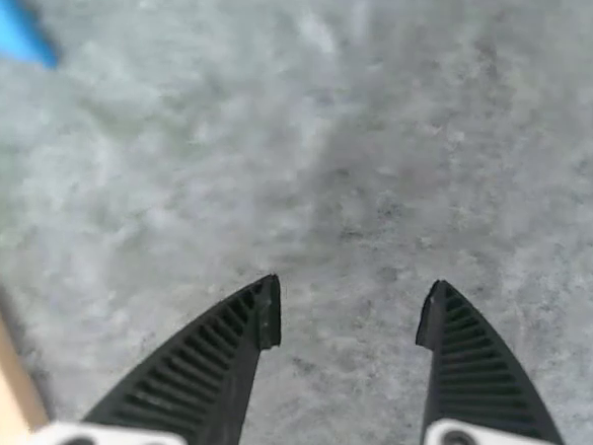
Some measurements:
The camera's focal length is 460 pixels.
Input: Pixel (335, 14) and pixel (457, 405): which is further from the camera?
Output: Pixel (335, 14)
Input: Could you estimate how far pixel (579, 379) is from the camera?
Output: 14.6 cm
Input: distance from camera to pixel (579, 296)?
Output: 14.1 cm
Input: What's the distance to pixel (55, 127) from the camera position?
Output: 13.3 cm
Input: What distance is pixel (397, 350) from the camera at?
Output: 14.5 cm
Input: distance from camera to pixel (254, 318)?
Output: 11.2 cm
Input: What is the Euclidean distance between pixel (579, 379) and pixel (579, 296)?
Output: 2.9 cm
